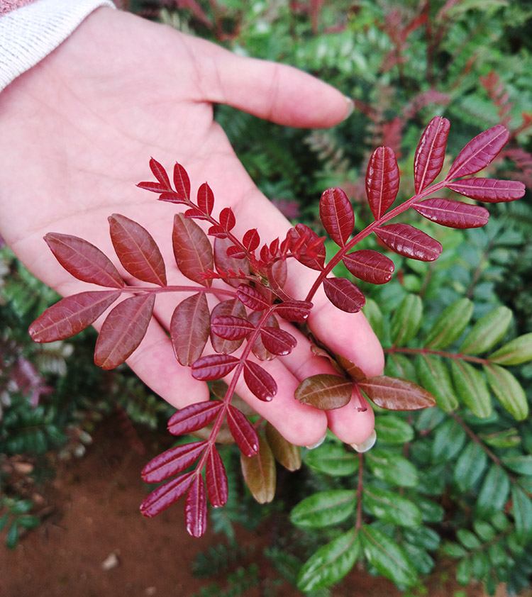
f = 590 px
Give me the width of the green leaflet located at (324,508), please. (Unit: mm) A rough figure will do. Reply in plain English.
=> My estimate is 14 mm.
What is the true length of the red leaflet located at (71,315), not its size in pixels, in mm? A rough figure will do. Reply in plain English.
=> 31 mm end to end.
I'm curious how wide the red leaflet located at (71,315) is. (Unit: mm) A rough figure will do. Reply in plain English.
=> It measures about 11 mm.
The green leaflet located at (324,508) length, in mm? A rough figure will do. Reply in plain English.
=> 27 mm, roughly.
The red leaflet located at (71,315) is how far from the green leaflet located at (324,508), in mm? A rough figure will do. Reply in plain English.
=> Best guess: 127 mm.
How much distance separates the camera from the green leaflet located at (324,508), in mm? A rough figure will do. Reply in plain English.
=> Approximately 237 mm.
